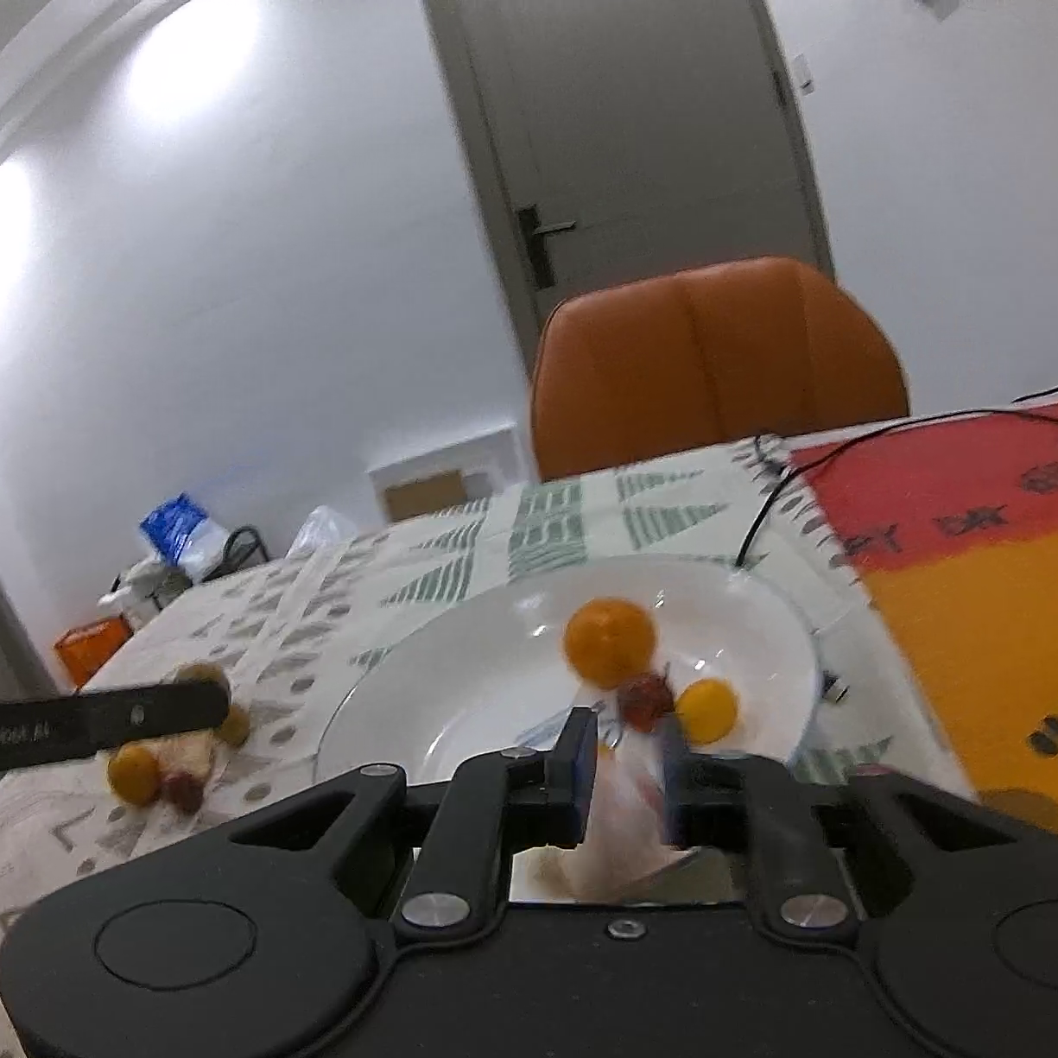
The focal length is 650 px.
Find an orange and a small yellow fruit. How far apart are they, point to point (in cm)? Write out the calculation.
Orange: pixel (610, 637), depth ~ 28.0 cm
Small yellow fruit: pixel (706, 707), depth ~ 24.2 cm
Gap in the image plane ~ 4.4 cm
Depth gap = 28.0 - 24.2 = 3.8 cm
Straight-line distance = sqrt(gap in the image plane**2 + depth gap**2) = sqrt(4.4**2 + 3.8**2) = 5.8 cm
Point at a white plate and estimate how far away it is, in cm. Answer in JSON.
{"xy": [485, 680], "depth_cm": 31.2}
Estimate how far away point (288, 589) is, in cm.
53.6
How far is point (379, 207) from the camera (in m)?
1.477
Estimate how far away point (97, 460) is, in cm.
171.7
